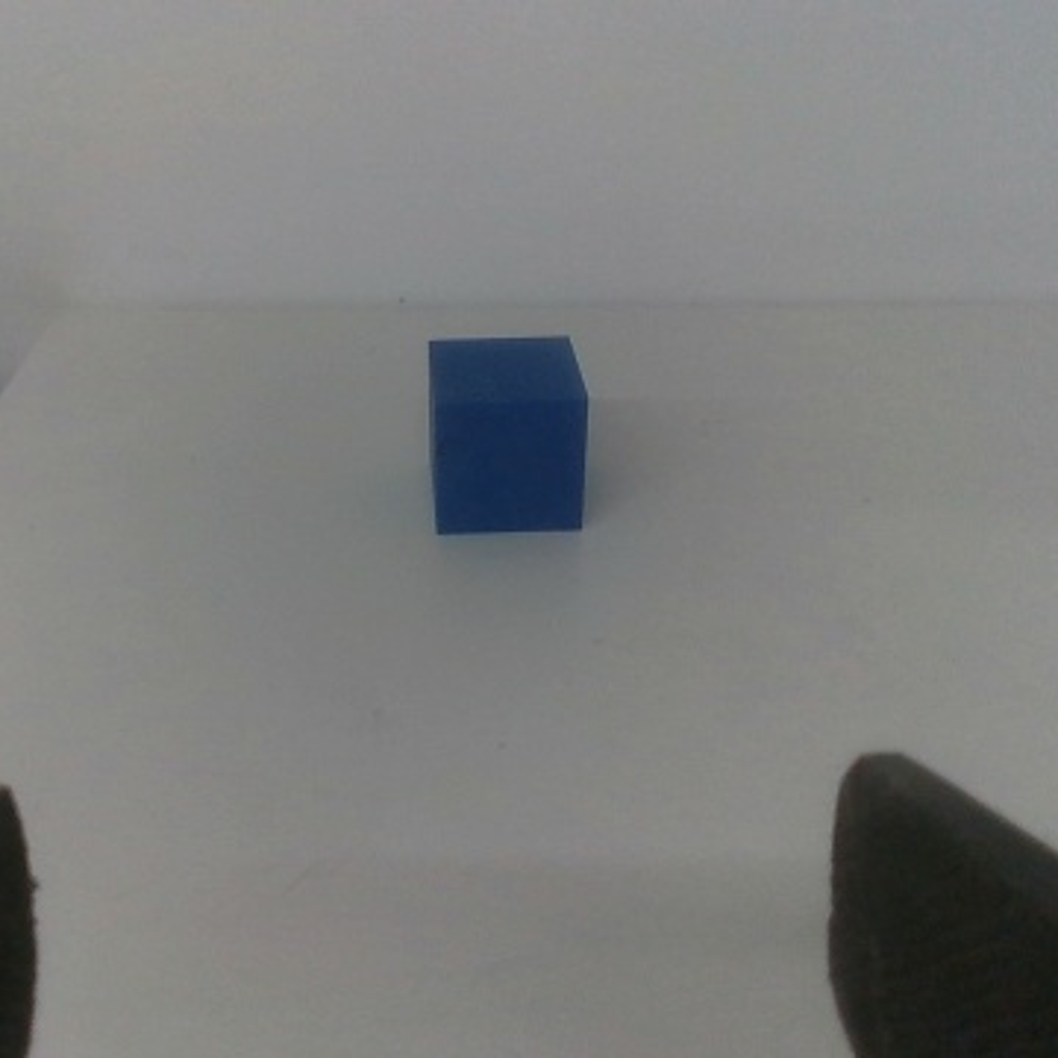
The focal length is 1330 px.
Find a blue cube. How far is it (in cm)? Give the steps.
Location: (506, 380)
Edge pixels: (508, 339), (508, 530)
Size in pixels = 530 - 339 = 191 px
Physical size ≈ 6.6 cm
Depth = focal length · physical size / size in pixels = 1330 · 6.6 / 191 = 46.0 cm
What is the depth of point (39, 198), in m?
0.62
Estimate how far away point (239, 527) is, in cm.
47.0
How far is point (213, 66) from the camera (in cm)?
58.6
